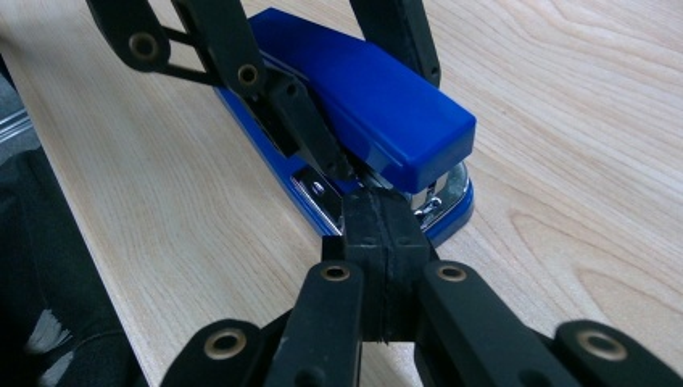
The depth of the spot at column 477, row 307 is 5.1 cm.
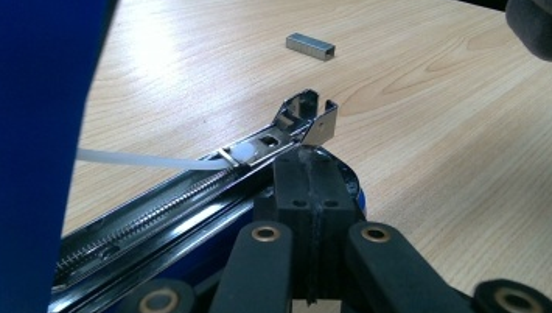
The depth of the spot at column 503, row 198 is 14.2 cm.
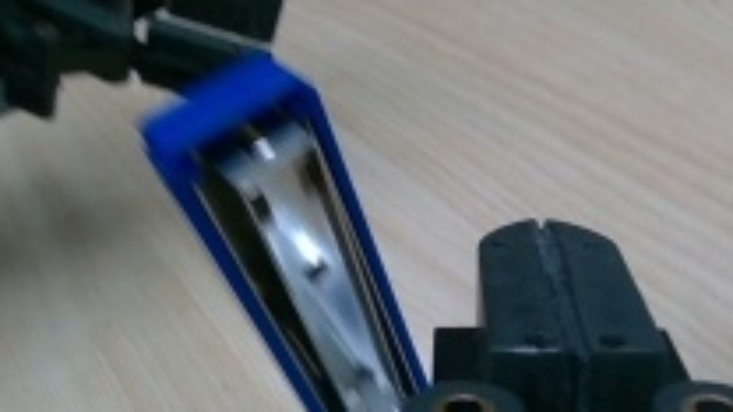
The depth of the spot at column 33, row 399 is 27.6 cm.
